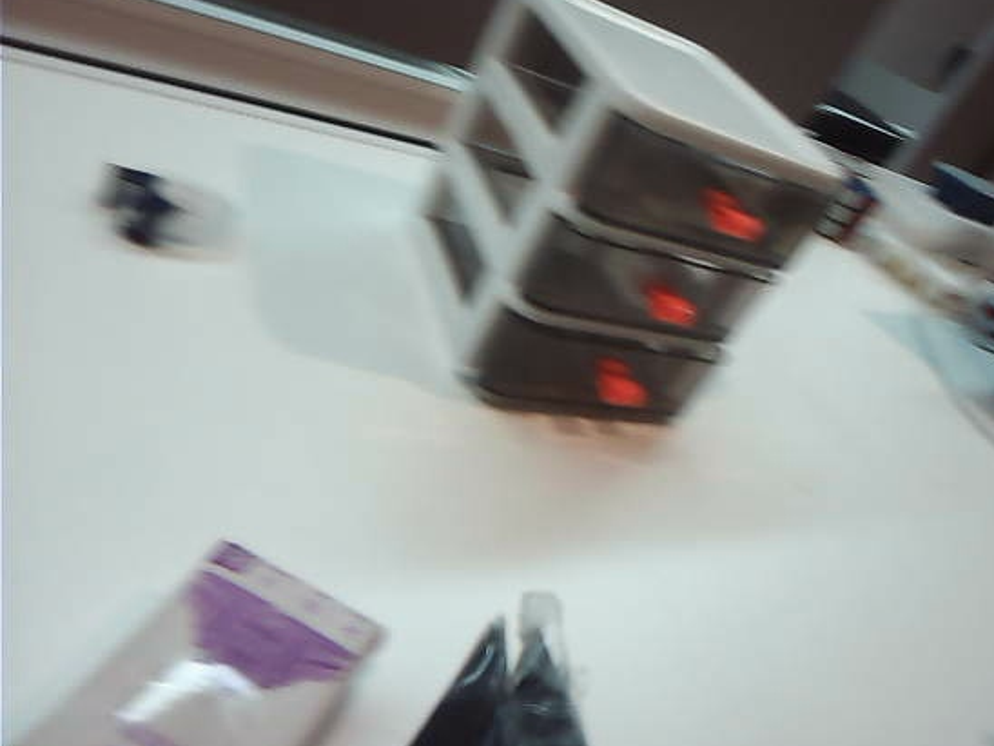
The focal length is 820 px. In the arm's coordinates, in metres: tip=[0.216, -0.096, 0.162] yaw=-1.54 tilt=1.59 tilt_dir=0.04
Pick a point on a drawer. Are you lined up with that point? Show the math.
Drawer: pixel (608, 271)
Where the gripper would land, going straight down: below the image
Offset right in the image ≈ 0.041 m
Offset up in the image ≈ 0.271 m
Image right, in the arm's axes = (cos(yaw), sin(yaw)) = (cos(-1.54), sin(-1.54)) = (0.031, -1.000)
Image up, in the arm's axes = (-sin(yaw), cos(yaw)) = (1.000, 0.031)
Move = offset right * image right + offset up * image up = 0.041 * (0.031, -1.000) + 0.271 * (1.000, 0.031) = (0.272, -0.033) m
New position = tip + move = (0.216, -0.096) + (0.272, -0.033) = (0.488, -0.129) m
Distance to move = sqrt(0.272^2 + (-0.033)^2) = 0.274 m
Lined up (within 0.02 m)? 0.274 >= 0.02, so no
